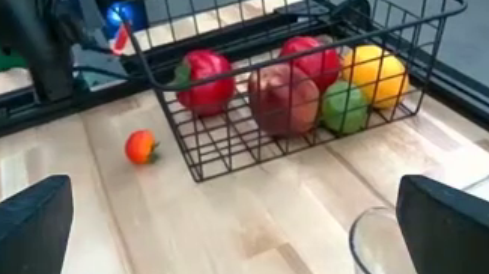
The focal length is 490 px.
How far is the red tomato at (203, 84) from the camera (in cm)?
52.2
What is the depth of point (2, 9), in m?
0.314
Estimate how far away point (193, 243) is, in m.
0.402
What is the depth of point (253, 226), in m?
0.408
